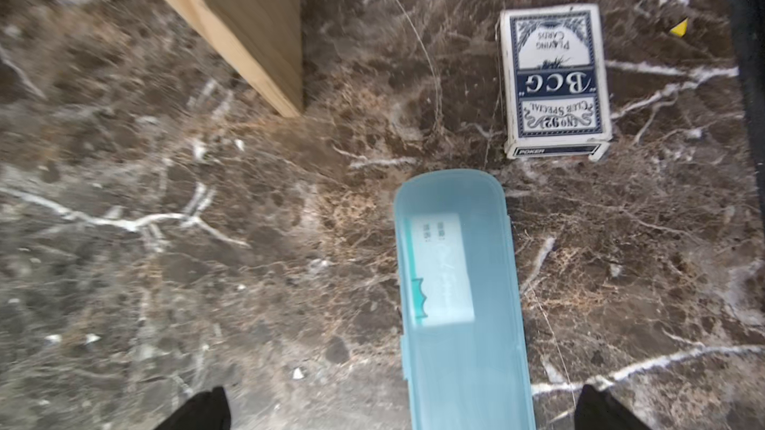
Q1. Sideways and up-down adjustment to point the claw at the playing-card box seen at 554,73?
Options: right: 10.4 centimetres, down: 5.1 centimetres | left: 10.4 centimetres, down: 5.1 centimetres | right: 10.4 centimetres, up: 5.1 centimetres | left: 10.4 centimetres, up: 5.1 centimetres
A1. right: 10.4 centimetres, up: 5.1 centimetres

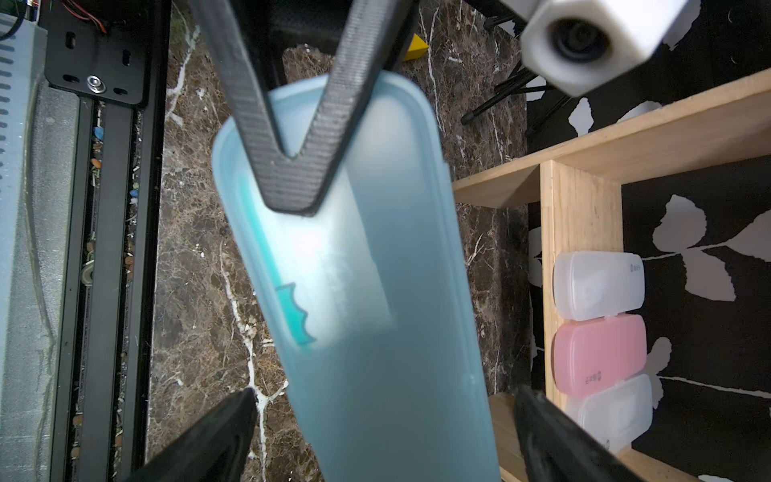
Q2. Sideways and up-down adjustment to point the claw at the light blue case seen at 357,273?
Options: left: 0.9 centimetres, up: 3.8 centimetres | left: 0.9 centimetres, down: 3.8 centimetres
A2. left: 0.9 centimetres, up: 3.8 centimetres

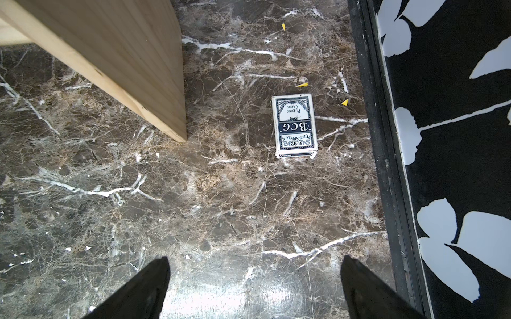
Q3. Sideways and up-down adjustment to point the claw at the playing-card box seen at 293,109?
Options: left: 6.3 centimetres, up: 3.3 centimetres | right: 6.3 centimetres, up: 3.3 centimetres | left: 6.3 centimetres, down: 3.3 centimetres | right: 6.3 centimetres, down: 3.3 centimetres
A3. right: 6.3 centimetres, up: 3.3 centimetres

